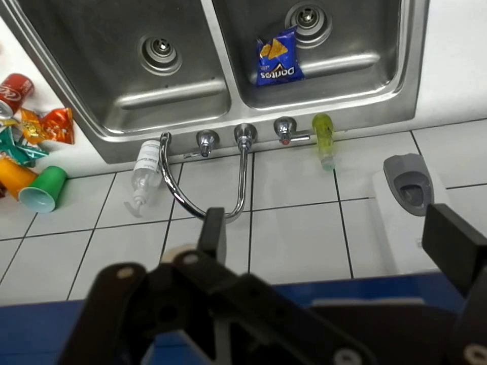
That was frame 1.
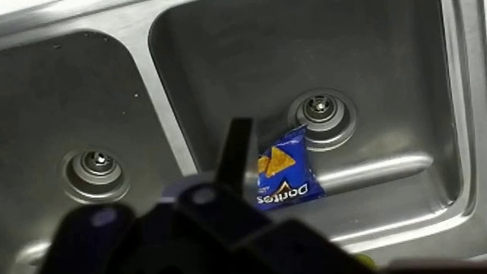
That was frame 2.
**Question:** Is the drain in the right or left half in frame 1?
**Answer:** left

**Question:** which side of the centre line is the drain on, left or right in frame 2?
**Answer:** right

